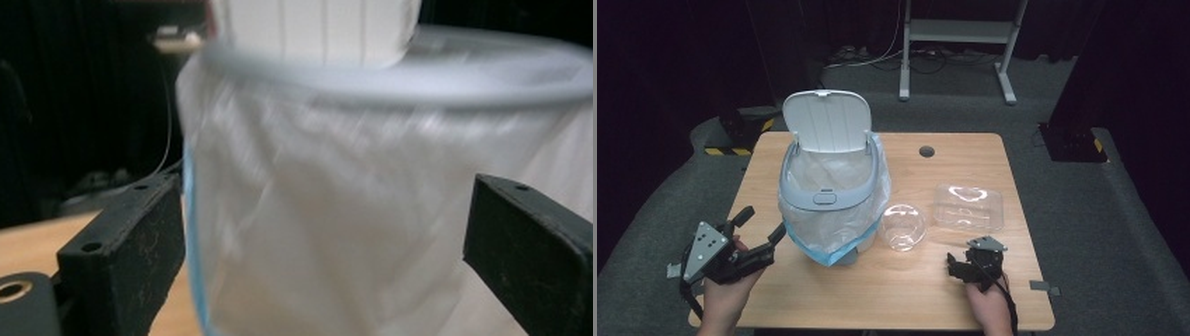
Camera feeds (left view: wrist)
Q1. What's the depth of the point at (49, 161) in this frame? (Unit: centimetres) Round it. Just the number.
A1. 163

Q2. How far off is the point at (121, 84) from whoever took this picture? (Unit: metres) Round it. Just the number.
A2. 1.88

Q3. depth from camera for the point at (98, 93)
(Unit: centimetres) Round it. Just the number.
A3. 187

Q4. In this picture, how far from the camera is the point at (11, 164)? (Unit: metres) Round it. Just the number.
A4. 1.24

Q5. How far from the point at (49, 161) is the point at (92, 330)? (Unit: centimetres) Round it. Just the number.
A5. 187

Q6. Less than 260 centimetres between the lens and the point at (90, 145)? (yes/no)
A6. Yes

